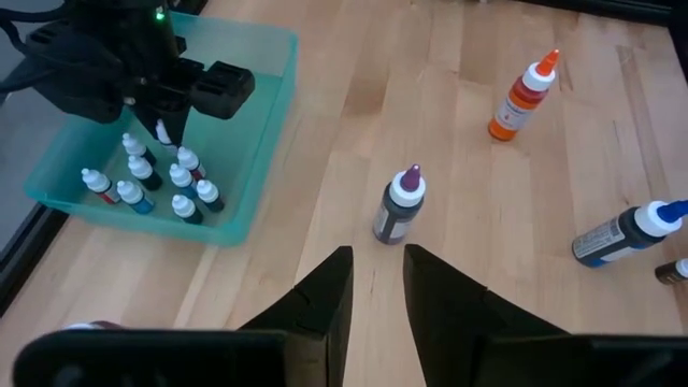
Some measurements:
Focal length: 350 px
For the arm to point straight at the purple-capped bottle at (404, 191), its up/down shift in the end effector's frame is 0.04 metres down.
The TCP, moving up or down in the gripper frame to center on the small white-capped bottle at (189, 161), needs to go 0.03 metres down.
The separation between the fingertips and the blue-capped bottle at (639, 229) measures 0.30 metres.
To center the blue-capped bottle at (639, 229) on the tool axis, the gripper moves 0.24 metres right and 0.07 metres down.
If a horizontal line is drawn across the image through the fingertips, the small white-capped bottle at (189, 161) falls above it.
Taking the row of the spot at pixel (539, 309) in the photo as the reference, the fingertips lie above it.
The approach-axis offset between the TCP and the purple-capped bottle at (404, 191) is 0.17 metres.
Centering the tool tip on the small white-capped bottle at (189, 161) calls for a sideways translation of 0.17 metres left.
